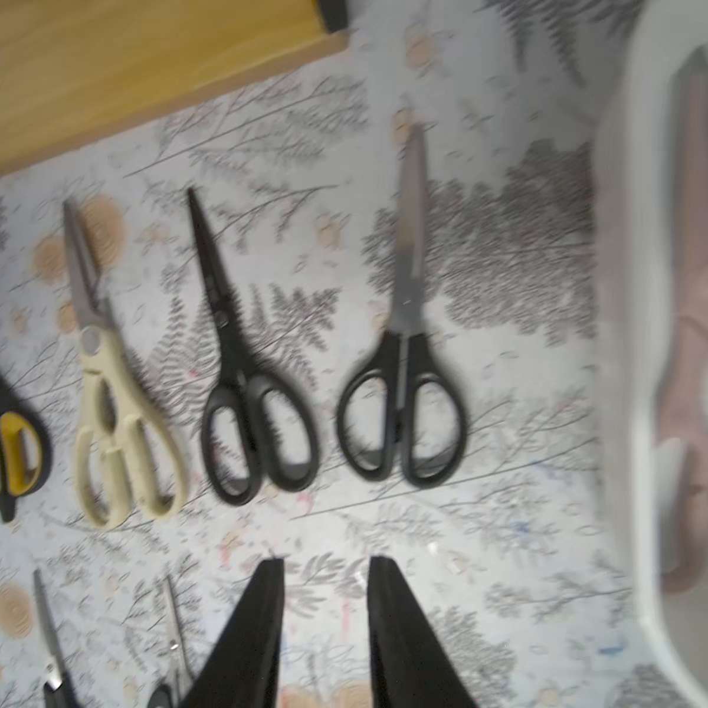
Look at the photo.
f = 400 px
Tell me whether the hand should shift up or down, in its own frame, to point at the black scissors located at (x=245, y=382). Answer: down
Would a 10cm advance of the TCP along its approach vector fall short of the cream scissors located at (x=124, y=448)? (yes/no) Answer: yes
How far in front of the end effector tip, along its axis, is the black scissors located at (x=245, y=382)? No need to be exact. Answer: 13cm
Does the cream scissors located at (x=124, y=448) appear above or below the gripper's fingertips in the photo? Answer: above
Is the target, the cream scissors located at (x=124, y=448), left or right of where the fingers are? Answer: left
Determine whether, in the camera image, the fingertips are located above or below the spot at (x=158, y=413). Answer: below
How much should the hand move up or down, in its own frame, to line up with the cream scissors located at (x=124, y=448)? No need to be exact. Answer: 7cm down
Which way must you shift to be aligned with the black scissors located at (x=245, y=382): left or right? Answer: left
